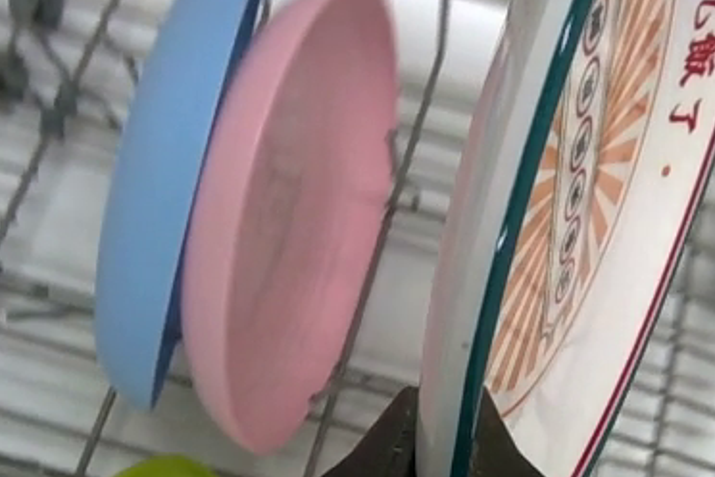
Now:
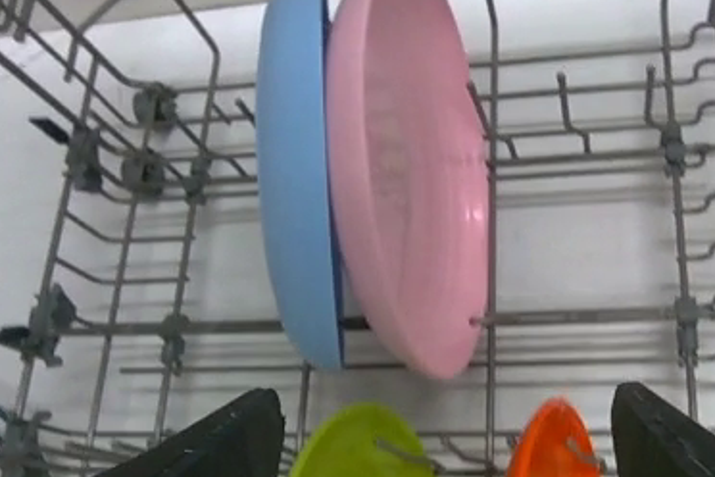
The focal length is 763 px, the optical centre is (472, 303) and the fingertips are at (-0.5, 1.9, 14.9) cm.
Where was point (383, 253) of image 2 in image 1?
[224, 331]
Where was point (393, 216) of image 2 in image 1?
[261, 250]
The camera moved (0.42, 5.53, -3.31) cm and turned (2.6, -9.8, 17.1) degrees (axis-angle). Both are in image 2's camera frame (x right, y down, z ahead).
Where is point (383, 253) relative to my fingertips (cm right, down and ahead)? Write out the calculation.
In image 1: (224, 331)
Lens distortion: small
With the camera's turn undone = (224, 331) rotated by (-2.6, 9.8, -17.1) degrees = (383, 414)
Shift in y = 414 − 253 = 161 px
Pixels from centre = 414 − 303 = 111 px
Depth = (focal length × move down − pixels from centre × move ahead) ÷ shift = (763 × 5.53 − 111 × (-3.31)) ÷ 161 = (4219.39 − (-367.41)) ÷ 161 = 4586.8 ÷ 161 = 28.5 cm
Right of the camera = (x − centre x) × depth ÷ focal length = (383 − 472) × 28.5 ÷ 763 = -3.3 cm
Down from the camera = (y − centre y) × depth ÷ focal length = (253 − 303) × 28.5 ÷ 763 = -1.9 cm
Offset = (right, down, depth) − fingertips = (-3.3, -1.9, 28.5) − (-0.5, 1.9, 14.9) = (-2.8, -3.8, 13.6) cm
Between the fingers? no
